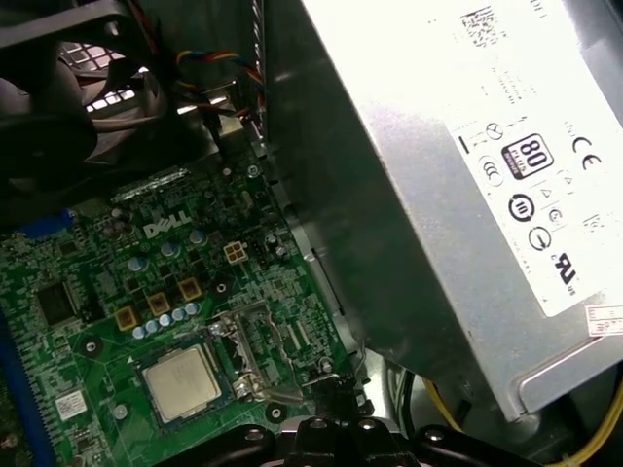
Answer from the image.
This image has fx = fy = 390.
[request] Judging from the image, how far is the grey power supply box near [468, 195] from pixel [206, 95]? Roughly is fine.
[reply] 15 centimetres
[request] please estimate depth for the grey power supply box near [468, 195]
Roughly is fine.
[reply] 9 centimetres
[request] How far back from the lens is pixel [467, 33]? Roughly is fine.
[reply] 10 centimetres
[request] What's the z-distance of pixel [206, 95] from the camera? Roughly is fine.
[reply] 19 centimetres
